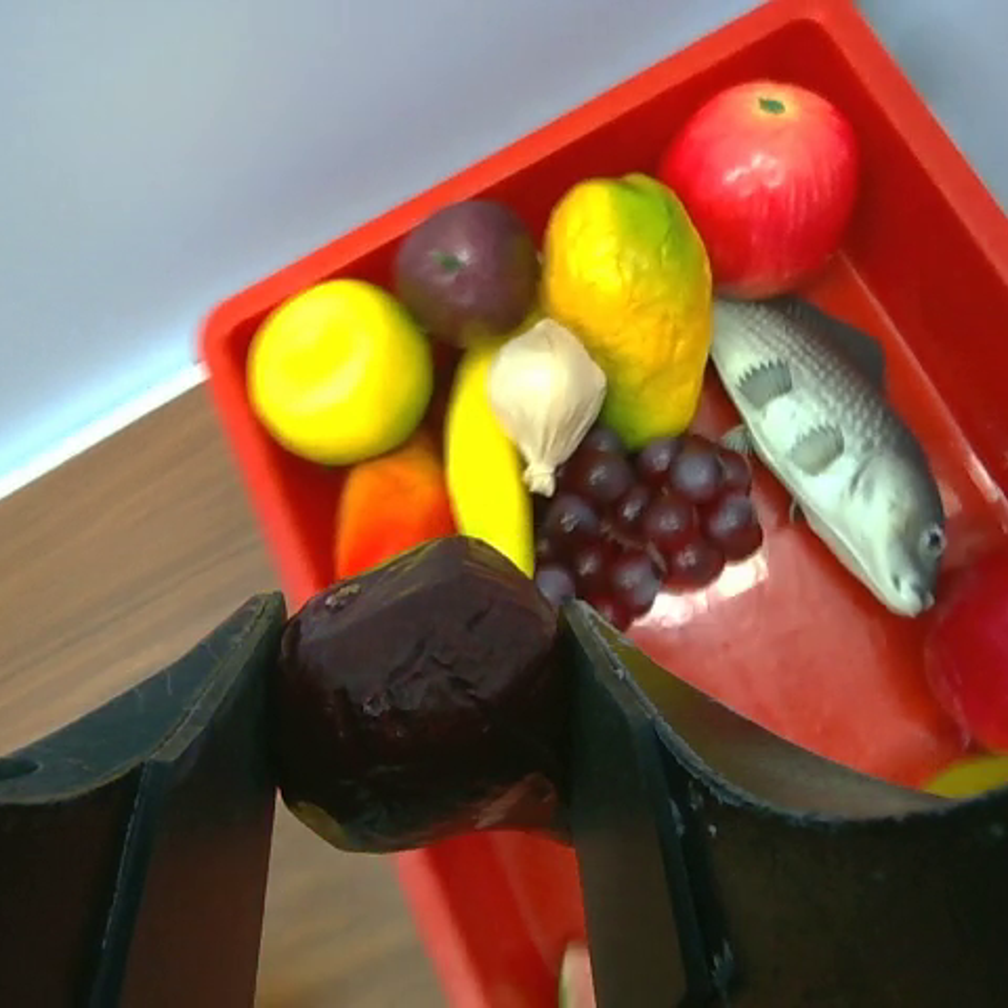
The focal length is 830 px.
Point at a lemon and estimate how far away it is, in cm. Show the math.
Position in the image: (339, 358)
Opposite edges: (282, 303), (398, 447)
Apparent size = √((398 − 282)² + (447 − 303)²) = 185 px
True size ≈ 7.6 cm
Depth = focal length × true size / apparent size = 830 × 7.6 / 185 = 34.1 cm
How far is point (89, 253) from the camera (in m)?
0.358
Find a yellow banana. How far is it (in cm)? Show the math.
Position in the image: (484, 471)
Opposite edges: (446, 472), (516, 457)
Apparent size = √((516 − 446)² + (472 − 457)²) = 72 px
True size ≈ 3.0 cm
Depth = focal length × true size / apparent size = 830 × 3.0 / 72 = 34.6 cm
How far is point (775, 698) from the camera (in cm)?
34.4
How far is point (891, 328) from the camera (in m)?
0.359
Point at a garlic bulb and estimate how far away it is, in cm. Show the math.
Position in the image: (549, 387)
Opposite edges: (502, 427), (603, 380)
Apparent size = √((603 − 502)² + (427 − 380)²) = 111 px
True size ≈ 4.0 cm
Depth = focal length × true size / apparent size = 830 × 4.0 / 111 = 29.9 cm
